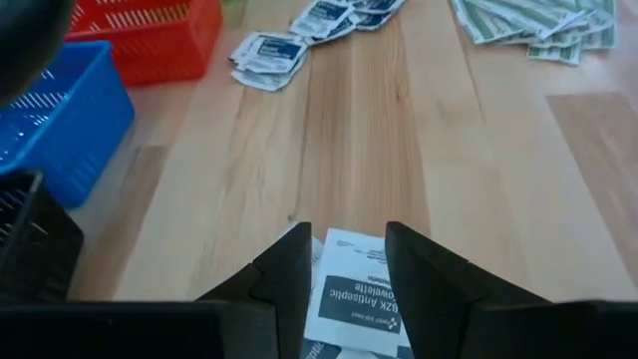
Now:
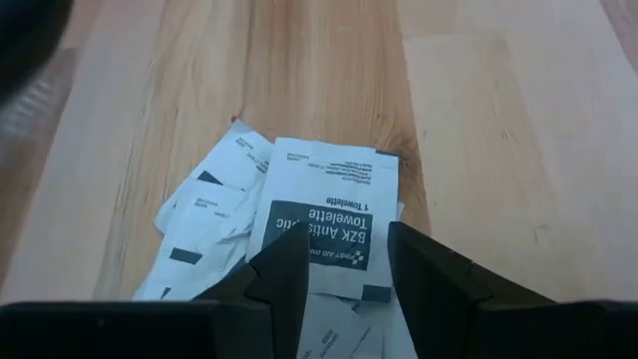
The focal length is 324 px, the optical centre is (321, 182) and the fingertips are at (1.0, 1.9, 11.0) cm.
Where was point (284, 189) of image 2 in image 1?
[336, 268]
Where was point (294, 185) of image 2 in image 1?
[343, 265]
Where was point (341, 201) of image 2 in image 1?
[379, 279]
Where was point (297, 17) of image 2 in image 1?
[341, 135]
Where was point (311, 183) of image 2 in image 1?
[356, 265]
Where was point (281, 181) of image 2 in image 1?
[333, 262]
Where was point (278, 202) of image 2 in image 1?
[331, 277]
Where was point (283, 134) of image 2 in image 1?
[333, 227]
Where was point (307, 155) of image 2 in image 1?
[352, 243]
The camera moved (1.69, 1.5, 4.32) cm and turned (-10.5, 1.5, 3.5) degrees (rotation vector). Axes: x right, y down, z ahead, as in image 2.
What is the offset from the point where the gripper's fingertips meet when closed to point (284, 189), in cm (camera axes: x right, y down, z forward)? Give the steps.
In image 1: (336, 268)
Lens distortion: small
Without the rotation = (336, 268) rotated by (10.5, -1.5, -3.5) degrees = (330, 206)
Disparity in x = 330 - 284 = 46 px
Pixels from centre = 330 - 321 = 9 px
Depth = (focal length · move right - pixels from centre · move ahead) / disparity = (324 · 1.69 - 9 · 4.32) / 46 = (547.56 - 38.88) / 46 = 508.68 / 46 = 11.1 cm
Right of the camera = (x - centre x) · depth / focal length = (284 - 321) · 11.1 / 324 = -1.3 cm
Down from the camera = (y - centre y) · depth / focal length = (189 - 182) · 11.1 / 324 = 0.2 cm
Offset = (right, down, depth) - fingertips = (-1.3, 0.2, 11.1) - (1.0, 1.9, 11.0) = (-2.3, -1.7, 0.1) cm
Would the fingertips close on that exact spot? maybe
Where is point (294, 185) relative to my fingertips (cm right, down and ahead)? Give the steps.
In image 1: (343, 265)
Lens distortion: small
Without the rotation = (343, 265) rotated by (10.5, -1.5, -3.5) degrees = (337, 203)
Disparity in x = 337 - 294 = 43 px
Pixels from centre = 337 - 321 = 16 px
Depth = (focal length · move right - pixels from centre · move ahead) / disparity = (324 · 1.69 - 16 · 4.32) / 43 = (547.56 - 69.12) / 43 = 478.44 / 43 = 11.1 cm
Right of the camera = (x - centre x) · depth / focal length = (294 - 321) · 11.1 / 324 = -0.9 cm
Down from the camera = (y - centre y) · depth / focal length = (185 - 182) · 11.1 / 324 = 0.1 cm
Offset = (right, down, depth) - fingertips = (-0.9, 0.1, 11.1) - (1.0, 1.9, 11.0) = (-1.9, -1.8, 0.1) cm
Would the fingertips close on that exact spot? maybe
